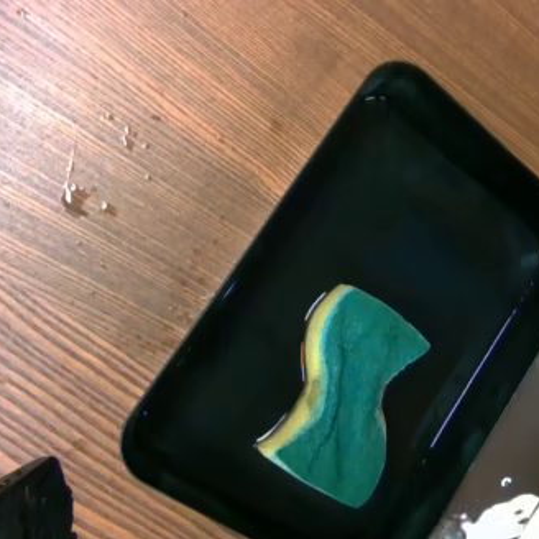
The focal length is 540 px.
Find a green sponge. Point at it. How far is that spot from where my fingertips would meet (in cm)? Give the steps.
Where the fingertips would meet: at (333, 486), depth: about 9.5 cm
Green sponge: at (327, 446), depth: about 32.8 cm
Forward = object depth - fingertip depth = 32.8 - 9.5 = 23.3 cm
Right of the fingertips: about -0.6 cm
Down from the fingertips: about 5.8 cm
Straight-line distance = sqrt(forward^2 + right^2 + down^2) = sqrt(23.3^2 + (-0.6)^2 + 5.8^2) = 24.0 cm
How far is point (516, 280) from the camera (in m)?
0.37
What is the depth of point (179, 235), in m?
0.31
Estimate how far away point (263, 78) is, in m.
0.32
